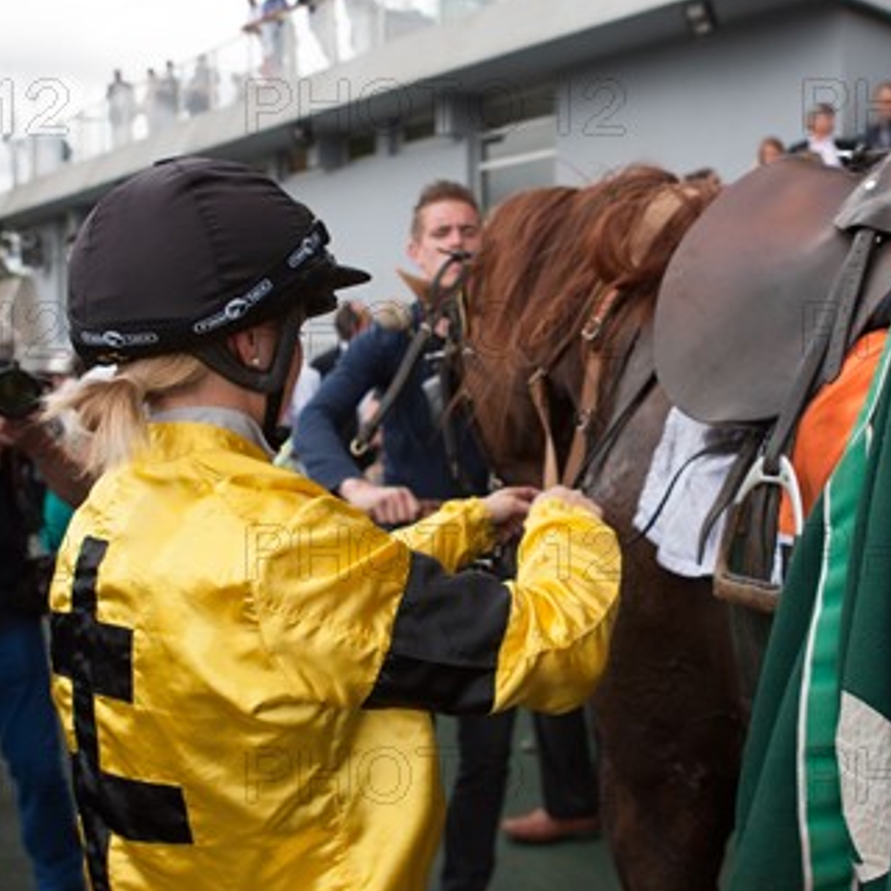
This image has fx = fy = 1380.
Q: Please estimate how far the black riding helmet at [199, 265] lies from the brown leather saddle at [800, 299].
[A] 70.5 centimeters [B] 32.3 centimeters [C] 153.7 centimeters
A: [A]
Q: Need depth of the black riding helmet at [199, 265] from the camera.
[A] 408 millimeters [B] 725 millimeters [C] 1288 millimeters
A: [C]
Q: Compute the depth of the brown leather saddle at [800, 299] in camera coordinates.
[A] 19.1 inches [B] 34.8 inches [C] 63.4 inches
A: [C]
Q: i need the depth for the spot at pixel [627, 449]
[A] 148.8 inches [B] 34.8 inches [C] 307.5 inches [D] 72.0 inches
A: [D]
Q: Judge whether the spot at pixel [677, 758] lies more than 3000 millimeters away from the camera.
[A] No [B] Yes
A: [A]
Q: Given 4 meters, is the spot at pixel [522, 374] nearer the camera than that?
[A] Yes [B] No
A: [A]
